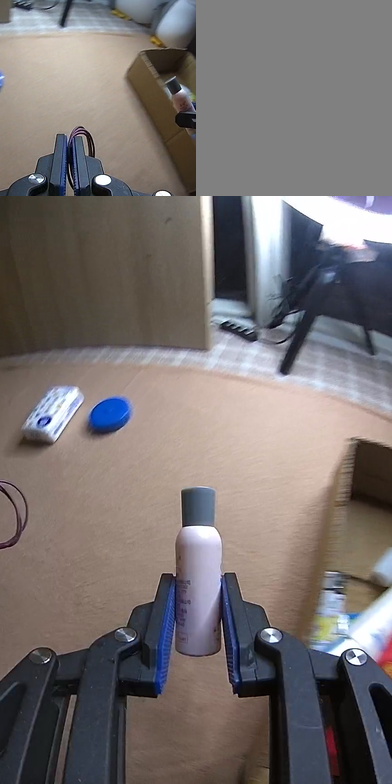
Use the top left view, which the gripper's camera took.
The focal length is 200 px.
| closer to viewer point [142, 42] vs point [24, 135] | point [24, 135] |
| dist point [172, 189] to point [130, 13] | 45.7 cm |
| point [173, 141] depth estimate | 29.3 cm |
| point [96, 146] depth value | 26.9 cm |
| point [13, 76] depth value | 28.3 cm |
